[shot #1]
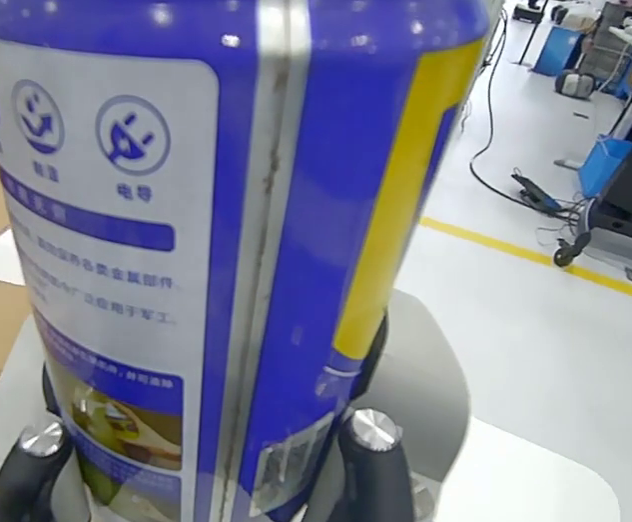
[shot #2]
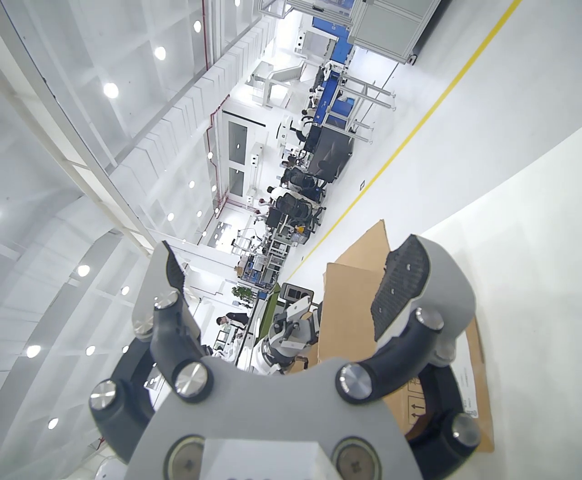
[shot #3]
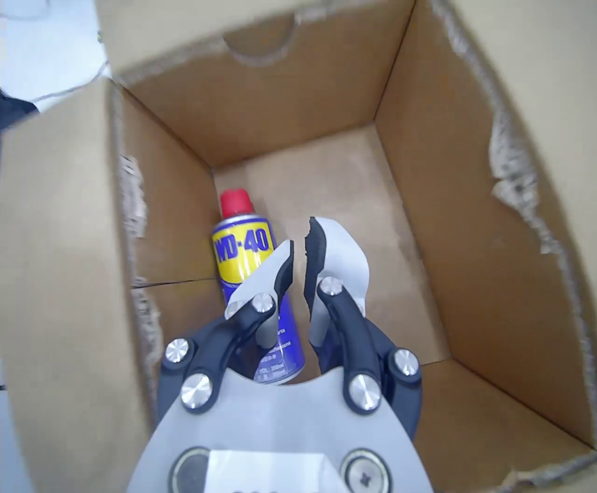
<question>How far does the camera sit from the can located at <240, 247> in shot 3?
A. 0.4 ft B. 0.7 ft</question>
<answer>B.</answer>
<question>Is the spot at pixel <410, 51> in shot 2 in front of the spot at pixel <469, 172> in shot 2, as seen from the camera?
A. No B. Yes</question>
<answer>A.</answer>
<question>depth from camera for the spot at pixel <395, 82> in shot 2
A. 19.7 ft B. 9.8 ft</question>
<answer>B.</answer>
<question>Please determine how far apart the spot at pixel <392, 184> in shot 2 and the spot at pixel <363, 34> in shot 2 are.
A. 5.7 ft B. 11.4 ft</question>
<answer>A.</answer>
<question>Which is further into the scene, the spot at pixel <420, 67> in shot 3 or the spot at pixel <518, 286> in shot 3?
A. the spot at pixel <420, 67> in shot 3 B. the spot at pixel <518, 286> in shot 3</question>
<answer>A.</answer>
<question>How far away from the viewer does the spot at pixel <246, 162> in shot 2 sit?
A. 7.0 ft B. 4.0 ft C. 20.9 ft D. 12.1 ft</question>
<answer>C.</answer>
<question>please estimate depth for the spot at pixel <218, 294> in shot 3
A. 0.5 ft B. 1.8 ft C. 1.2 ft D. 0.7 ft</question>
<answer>D.</answer>
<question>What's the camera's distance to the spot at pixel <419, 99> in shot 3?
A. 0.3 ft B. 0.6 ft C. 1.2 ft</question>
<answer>B.</answer>
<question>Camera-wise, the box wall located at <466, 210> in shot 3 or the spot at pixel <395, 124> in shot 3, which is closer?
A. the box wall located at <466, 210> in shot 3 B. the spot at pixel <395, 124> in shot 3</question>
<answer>A.</answer>
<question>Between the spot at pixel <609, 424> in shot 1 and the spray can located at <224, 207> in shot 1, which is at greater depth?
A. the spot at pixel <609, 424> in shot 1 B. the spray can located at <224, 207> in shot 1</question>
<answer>A.</answer>
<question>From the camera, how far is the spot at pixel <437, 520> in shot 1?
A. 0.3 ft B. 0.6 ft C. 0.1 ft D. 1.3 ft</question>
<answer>D.</answer>
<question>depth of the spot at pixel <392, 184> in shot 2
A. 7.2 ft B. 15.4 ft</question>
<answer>A.</answer>
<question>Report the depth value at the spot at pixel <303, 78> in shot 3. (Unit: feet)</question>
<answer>0.7 ft</answer>
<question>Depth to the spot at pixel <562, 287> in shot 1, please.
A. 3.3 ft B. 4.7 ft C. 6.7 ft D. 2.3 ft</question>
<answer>C.</answer>
